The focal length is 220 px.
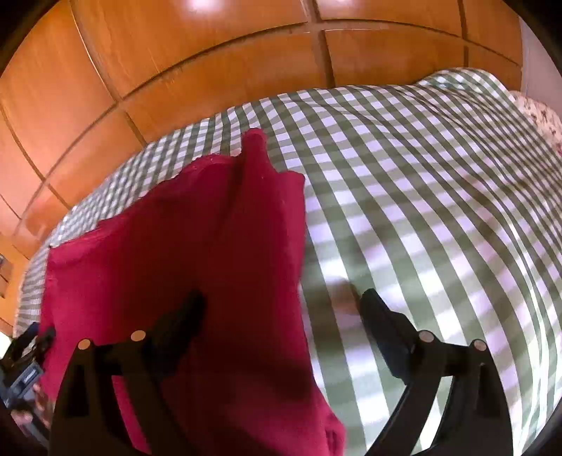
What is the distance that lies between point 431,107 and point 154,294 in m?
0.39

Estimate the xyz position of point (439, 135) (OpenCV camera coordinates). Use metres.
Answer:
(0.193, -0.119, 0.185)

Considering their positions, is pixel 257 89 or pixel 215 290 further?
pixel 257 89

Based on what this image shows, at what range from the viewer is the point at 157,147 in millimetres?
319

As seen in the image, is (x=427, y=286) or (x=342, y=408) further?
(x=427, y=286)

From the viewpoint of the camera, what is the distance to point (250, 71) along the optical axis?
0.969ft

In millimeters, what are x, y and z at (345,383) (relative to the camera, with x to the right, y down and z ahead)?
(32, 73, 83)

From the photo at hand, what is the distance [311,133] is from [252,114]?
113mm

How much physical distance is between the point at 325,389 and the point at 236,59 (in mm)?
433

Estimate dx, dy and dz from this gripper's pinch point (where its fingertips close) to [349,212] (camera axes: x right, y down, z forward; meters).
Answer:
(0.049, -0.052, 0.018)

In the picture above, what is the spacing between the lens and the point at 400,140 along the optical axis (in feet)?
0.63

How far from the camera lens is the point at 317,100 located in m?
0.26

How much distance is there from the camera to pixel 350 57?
271mm

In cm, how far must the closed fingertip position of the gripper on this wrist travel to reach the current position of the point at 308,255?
2.9

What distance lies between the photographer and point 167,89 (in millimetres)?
282

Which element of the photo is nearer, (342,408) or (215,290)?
(342,408)

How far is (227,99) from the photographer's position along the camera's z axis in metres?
0.33

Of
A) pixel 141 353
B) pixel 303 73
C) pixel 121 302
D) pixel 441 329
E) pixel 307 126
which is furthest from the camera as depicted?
pixel 303 73

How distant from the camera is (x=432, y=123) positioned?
0.646ft

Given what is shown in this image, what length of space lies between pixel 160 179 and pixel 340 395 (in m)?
0.30

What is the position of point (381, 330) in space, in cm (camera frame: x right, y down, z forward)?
(4.6, 4.3, 8.2)

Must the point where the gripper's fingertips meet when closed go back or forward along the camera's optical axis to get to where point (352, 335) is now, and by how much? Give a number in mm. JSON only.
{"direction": "back", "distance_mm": 31}

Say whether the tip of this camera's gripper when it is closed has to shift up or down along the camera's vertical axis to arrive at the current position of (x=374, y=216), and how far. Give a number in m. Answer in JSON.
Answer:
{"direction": "up", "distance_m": 0.049}

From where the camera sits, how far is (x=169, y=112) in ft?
1.03

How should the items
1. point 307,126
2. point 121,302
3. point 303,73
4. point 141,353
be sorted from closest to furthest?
point 141,353, point 121,302, point 307,126, point 303,73

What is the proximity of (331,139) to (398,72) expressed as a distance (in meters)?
0.29

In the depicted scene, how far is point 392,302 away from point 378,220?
0.06m
